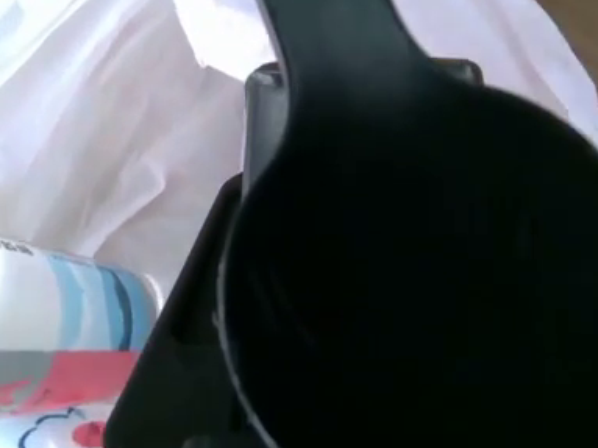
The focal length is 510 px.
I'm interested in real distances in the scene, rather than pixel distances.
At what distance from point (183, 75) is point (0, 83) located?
0.276 ft

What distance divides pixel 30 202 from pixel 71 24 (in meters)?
0.092

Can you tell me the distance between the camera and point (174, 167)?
257mm

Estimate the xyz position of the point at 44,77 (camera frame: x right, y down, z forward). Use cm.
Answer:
(-11.6, -6.7, 22.7)

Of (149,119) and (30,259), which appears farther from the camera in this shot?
(149,119)

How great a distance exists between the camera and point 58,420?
0.592ft

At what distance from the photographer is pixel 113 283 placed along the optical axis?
18.9 cm

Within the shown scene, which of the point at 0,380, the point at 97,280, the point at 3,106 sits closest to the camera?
the point at 0,380

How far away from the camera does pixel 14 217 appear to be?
255 millimetres

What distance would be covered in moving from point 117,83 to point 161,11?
1.60 inches

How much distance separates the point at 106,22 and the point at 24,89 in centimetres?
4.8

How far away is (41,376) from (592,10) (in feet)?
0.906

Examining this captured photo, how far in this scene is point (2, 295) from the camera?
136 millimetres

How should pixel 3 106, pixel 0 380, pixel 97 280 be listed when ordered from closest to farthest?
pixel 0 380, pixel 97 280, pixel 3 106

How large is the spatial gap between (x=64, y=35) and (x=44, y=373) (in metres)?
0.148

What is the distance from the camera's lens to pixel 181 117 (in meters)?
0.262

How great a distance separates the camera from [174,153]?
0.849ft

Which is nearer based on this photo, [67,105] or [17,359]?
[17,359]

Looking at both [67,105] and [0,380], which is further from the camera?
[67,105]

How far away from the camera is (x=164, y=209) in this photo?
0.253 metres

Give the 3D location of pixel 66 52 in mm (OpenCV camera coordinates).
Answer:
(-105, -77, 226)

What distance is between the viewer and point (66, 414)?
183 millimetres

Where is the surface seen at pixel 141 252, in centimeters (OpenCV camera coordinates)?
(-7.7, 1.4, 24.8)
